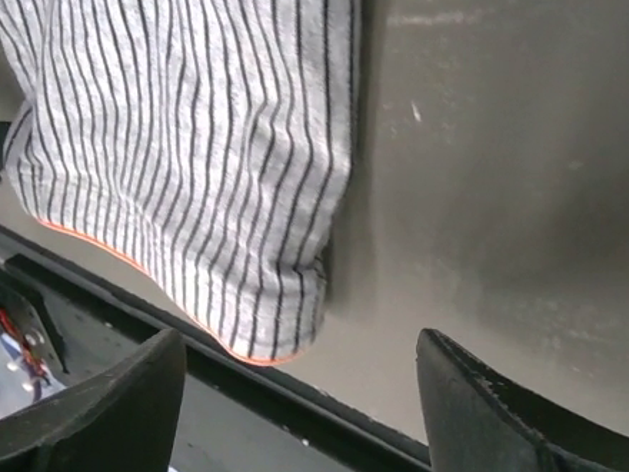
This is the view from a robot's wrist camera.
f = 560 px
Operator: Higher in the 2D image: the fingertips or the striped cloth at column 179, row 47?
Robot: the striped cloth at column 179, row 47
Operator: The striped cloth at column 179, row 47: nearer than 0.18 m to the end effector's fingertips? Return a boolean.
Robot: true
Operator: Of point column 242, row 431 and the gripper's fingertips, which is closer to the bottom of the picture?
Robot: point column 242, row 431
